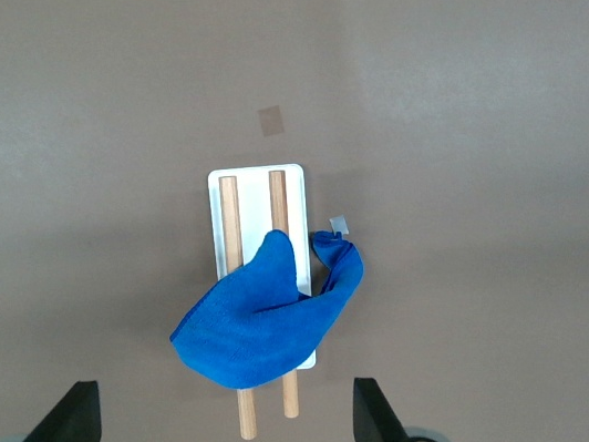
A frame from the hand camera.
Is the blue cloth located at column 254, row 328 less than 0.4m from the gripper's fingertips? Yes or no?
yes
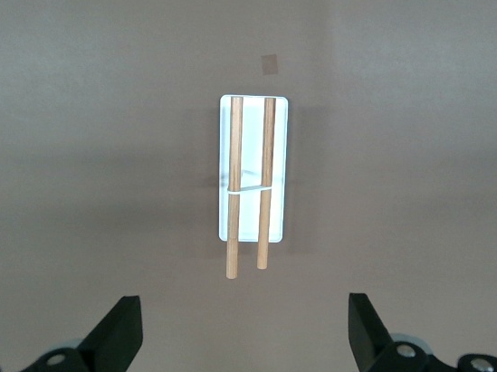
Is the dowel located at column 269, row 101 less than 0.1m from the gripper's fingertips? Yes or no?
no
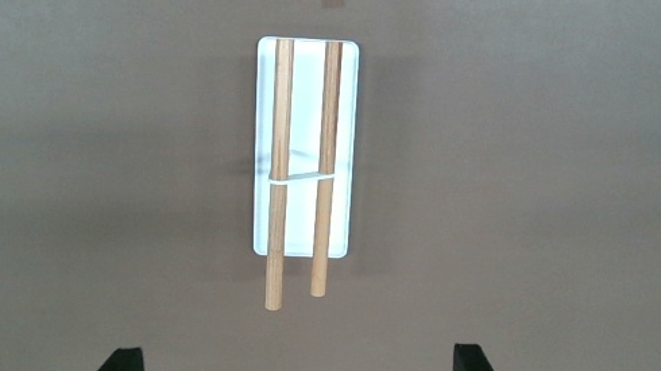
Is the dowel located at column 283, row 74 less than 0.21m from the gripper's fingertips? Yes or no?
no
